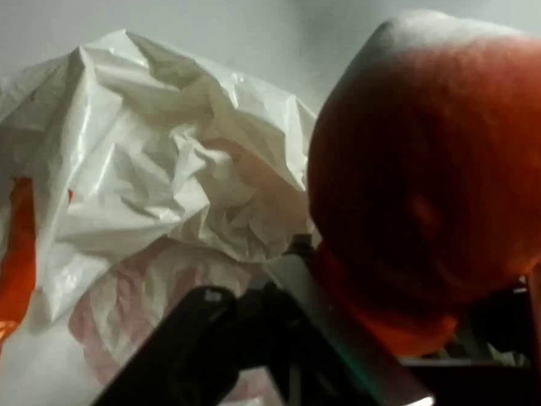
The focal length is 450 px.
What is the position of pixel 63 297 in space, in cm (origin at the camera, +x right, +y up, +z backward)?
(-13.7, -6.3, -30.7)

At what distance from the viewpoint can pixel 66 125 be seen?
28.2 cm

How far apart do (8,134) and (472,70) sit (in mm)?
328

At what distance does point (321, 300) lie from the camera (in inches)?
4.17

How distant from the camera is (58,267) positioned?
30.7cm

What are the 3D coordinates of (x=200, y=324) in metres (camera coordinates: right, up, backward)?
(-0.016, -0.027, -0.102)

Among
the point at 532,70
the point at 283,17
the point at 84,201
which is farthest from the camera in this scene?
the point at 283,17

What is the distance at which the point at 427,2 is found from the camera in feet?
1.187

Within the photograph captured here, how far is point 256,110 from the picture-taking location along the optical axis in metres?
0.309

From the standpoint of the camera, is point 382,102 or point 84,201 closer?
point 382,102

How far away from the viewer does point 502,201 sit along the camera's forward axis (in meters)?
0.087

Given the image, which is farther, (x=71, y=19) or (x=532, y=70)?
(x=71, y=19)

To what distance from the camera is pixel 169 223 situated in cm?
31.5

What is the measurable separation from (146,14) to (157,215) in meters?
0.177

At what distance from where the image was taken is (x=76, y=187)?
30.0cm

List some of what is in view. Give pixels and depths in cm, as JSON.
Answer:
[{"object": "red turnip plushie", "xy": [453, 166], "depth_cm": 8.8}]

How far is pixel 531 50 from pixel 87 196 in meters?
0.284

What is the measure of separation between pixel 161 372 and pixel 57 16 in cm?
38.2
